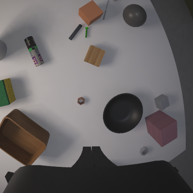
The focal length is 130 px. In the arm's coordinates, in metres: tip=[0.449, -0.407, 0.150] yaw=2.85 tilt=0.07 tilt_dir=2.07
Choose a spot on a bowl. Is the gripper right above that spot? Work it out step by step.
Bowl: at (123, 113)
Going straight down, the gripper lands at: (80, 94)
Gap right in the image: about 0.111 m
Gap up in the image: about -0.049 m
Image right, in the arm's axes = (cos(yaw), sin(yaw)) = (cos(2.85), sin(2.85)) = (-0.958, 0.287)
Image up, in the arm's axes = (-sin(yaw), cos(yaw)) = (-0.287, -0.958)
Move = gap right * image right + gap up * image up = 0.111 * (-0.958, 0.287) + (-0.049) * (-0.287, -0.958) = (-0.092, 0.079) m
New position = tip + move = (0.449, -0.407) + (-0.092, 0.079) = (0.357, -0.328) m
Distance to move = sqrt((-0.092)^2 + 0.079^2) = 0.121 m
Lined up (within 0.02 m)? 0.121 >= 0.02, so no
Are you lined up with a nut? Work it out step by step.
Nut: at (82, 102)
Going straight down, the gripper lands at: (80, 94)
Gap right in the image: about 0.005 m
Gap up in the image: about -0.018 m
Image right, in the arm's axes = (cos(yaw), sin(yaw)) = (cos(2.85), sin(2.85)) = (-0.958, 0.287)
Image up, in the arm's axes = (-sin(yaw), cos(yaw)) = (-0.287, -0.958)
Move = gap right * image right + gap up * image up = 0.005 * (-0.958, 0.287) + (-0.018) * (-0.287, -0.958) = (0.000, 0.019) m
New position = tip + move = (0.449, -0.407) + (0.000, 0.019) = (0.449, -0.388) m
Distance to move = sqrt(0.000^2 + 0.019^2) = 0.019 m
Lined up (within 0.02 m)? 0.019 < 0.02, so yes
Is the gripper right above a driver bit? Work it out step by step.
Driver bit: at (75, 31)
Going straight down, the gripper lands at: (80, 94)
Gap right in the image: about -0.013 m
Gap up in the image: about 0.147 m
Image right, in the arm's axes = (cos(yaw), sin(yaw)) = (cos(2.85), sin(2.85)) = (-0.958, 0.287)
Image up, in the arm's axes = (-sin(yaw), cos(yaw)) = (-0.287, -0.958)
Move = gap right * image right + gap up * image up = -0.013 * (-0.958, 0.287) + 0.147 * (-0.287, -0.958) = (-0.030, -0.145) m
New position = tip + move = (0.449, -0.407) + (-0.030, -0.145) = (0.419, -0.552) m
Distance to move = sqrt((-0.030)^2 + (-0.145)^2) = 0.148 m
Lined up (within 0.02 m)? 0.148 >= 0.02, so no
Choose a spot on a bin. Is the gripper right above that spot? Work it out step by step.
Bin: at (20, 138)
Going straight down, the gripper lands at: (80, 94)
Gap right in the image: about -0.169 m
Gap up in the image: about -0.128 m
Image right, in the arm's axes = (cos(yaw), sin(yaw)) = (cos(2.85), sin(2.85)) = (-0.958, 0.287)
Image up, in the arm's axes = (-sin(yaw), cos(yaw)) = (-0.287, -0.958)
Move = gap right * image right + gap up * image up = -0.169 * (-0.958, 0.287) + (-0.128) * (-0.287, -0.958) = (0.199, 0.074) m
New position = tip + move = (0.449, -0.407) + (0.199, 0.074) = (0.648, -0.333) m
Distance to move = sqrt(0.199^2 + 0.074^2) = 0.212 m
Lined up (within 0.02 m)? 0.212 >= 0.02, so no
